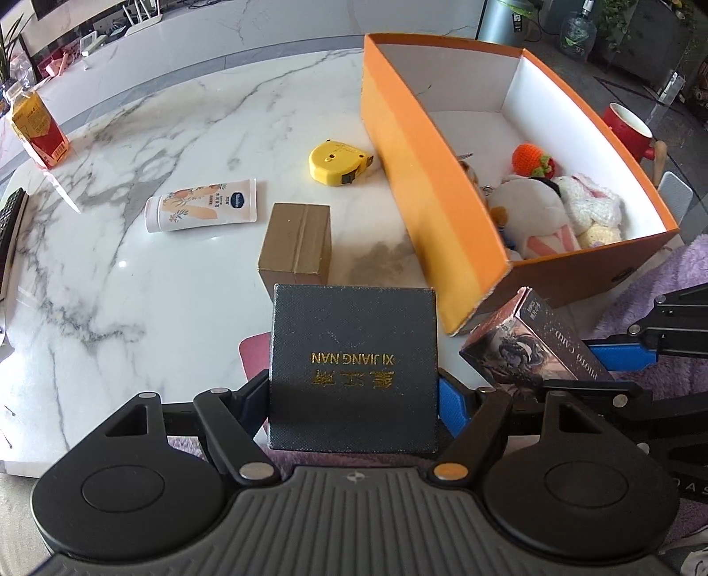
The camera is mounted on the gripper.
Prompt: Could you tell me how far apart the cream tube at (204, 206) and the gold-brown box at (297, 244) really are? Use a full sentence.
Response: The vector from the cream tube to the gold-brown box at (297, 244) has a length of 5.2in.

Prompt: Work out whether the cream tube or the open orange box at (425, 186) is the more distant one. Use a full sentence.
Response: Looking at the cream tube and the open orange box at (425, 186), the one further back is the cream tube.

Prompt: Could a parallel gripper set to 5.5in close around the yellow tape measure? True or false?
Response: true

